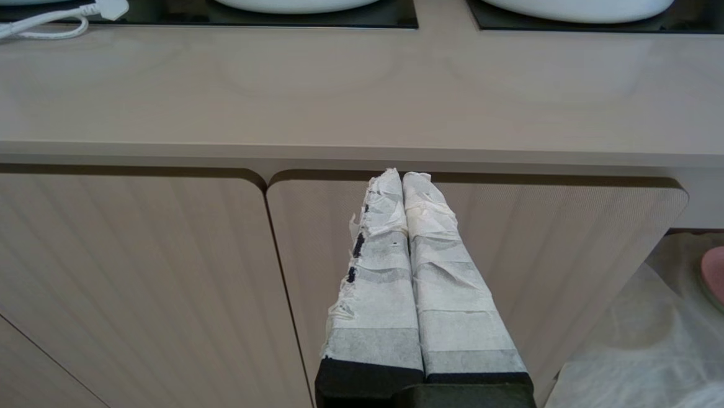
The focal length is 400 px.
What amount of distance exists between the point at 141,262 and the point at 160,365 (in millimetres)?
281

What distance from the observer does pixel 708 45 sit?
0.512 meters

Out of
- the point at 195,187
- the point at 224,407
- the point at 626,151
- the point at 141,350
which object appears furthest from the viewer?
the point at 224,407

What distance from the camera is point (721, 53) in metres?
0.497

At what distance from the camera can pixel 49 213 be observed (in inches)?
16.94

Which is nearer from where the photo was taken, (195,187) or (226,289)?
(195,187)

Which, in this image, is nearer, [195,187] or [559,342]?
[195,187]

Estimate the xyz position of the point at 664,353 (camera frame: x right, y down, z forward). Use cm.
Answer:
(50.6, 25.0, 66.0)

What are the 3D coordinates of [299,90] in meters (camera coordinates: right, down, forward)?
(-0.065, -0.120, 0.431)

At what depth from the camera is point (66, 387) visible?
75.9 cm

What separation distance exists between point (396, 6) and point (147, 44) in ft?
1.134

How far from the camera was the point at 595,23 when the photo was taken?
0.559 m

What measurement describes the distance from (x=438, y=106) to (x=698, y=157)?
23.5cm

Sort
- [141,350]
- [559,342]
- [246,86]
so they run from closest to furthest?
1. [246,86]
2. [559,342]
3. [141,350]

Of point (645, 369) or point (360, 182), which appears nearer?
point (360, 182)

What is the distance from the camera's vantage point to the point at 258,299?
51.3 centimetres

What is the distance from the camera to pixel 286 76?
17.76 inches

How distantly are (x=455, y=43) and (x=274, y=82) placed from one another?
23.8 cm

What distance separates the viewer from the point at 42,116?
0.402 metres

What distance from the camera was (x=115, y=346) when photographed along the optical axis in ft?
2.061

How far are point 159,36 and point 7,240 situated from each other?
302 mm

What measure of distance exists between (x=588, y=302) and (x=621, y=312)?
296 mm

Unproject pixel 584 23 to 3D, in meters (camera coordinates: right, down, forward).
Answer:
(0.311, -0.251, 0.560)
